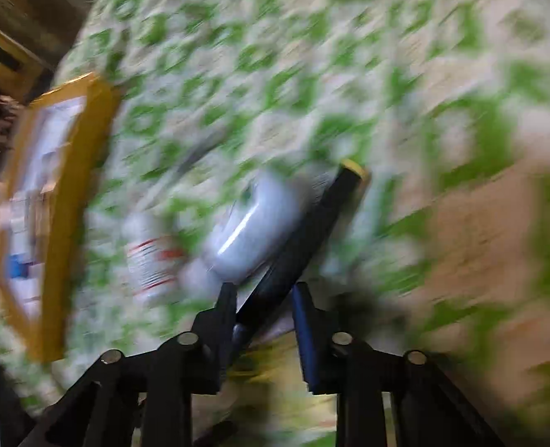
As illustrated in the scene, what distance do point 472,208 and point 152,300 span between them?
18.9 cm

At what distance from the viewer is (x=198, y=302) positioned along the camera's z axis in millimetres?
154

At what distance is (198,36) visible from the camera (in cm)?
19.5

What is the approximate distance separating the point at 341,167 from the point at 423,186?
0.154ft

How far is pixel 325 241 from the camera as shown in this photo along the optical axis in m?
0.137

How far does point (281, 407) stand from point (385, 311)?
3.13 inches

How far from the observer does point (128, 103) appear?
20.1 centimetres

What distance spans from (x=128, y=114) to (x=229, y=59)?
10.9 cm

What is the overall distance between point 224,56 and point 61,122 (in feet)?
0.638

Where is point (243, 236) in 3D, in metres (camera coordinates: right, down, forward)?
(-0.015, 0.006, 0.125)

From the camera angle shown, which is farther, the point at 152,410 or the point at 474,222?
the point at 474,222

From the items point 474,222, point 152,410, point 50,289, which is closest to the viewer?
point 152,410

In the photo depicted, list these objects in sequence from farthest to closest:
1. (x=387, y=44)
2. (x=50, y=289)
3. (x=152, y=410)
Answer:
(x=50, y=289)
(x=387, y=44)
(x=152, y=410)

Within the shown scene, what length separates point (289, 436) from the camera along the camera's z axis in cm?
11.4

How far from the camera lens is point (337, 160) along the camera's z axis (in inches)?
5.78

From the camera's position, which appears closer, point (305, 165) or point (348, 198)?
point (348, 198)

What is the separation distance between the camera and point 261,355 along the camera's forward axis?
133 mm

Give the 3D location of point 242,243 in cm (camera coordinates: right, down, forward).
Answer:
(-1.6, 1.0, 12.6)

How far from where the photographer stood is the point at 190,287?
14.6 cm

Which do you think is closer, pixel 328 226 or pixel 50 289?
pixel 328 226

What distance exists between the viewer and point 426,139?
0.390 feet

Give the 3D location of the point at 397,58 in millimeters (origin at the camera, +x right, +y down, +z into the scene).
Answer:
(83, -109, 129)

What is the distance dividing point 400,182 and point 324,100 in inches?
2.88
